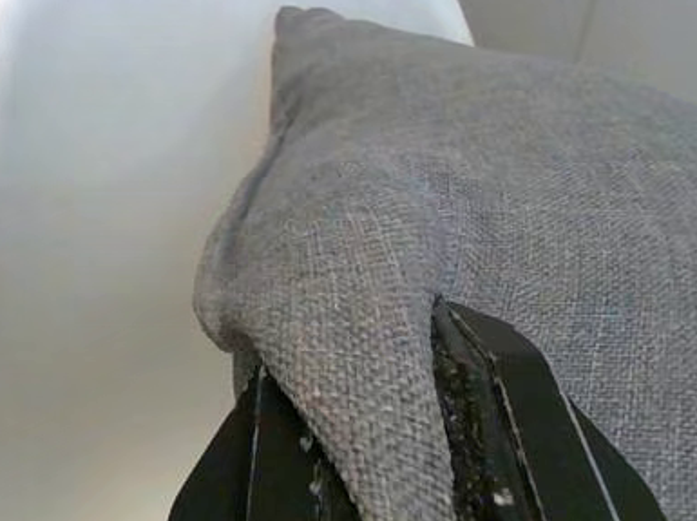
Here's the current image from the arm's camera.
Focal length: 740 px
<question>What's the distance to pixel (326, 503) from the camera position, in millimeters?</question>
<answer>65</answer>
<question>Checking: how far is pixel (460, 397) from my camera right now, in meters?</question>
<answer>0.075</answer>
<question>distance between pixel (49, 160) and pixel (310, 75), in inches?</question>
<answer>6.8</answer>
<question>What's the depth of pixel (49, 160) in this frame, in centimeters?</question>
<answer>35.2</answer>
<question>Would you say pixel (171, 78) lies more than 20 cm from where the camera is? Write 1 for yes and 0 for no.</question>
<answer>1</answer>
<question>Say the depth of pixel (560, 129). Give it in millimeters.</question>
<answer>161</answer>
